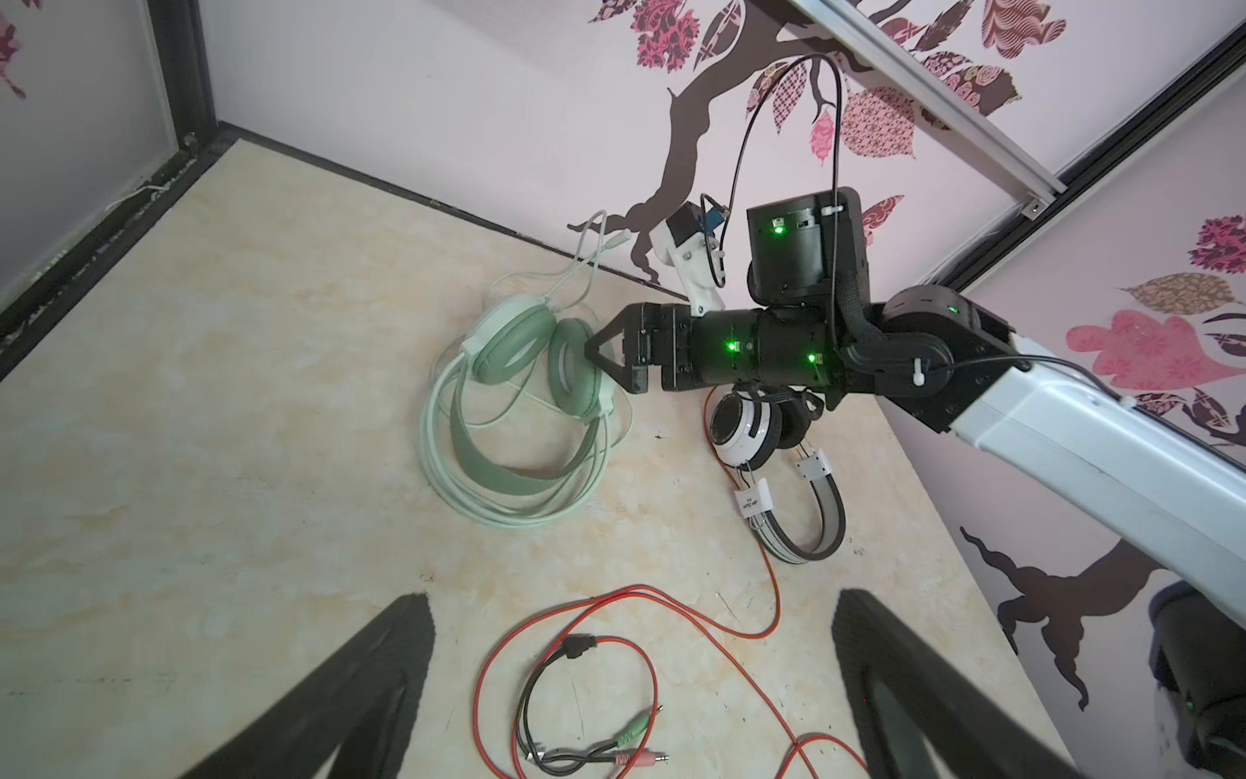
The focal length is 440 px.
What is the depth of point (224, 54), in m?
0.49
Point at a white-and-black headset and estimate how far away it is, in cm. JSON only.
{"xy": [755, 426], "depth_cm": 52.2}
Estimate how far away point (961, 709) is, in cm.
6.2
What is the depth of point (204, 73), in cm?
48.7
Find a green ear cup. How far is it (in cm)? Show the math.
Position in the image: (516, 345)
Opposite edges: (476, 380), (553, 314)
Apparent size = √((553 − 476)² + (380 − 314)²) = 101 px
Actual size ≈ 9.7 cm
Depth = focal length × actual size ÷ apparent size = 440 × 9.7 ÷ 101 = 42.3 cm
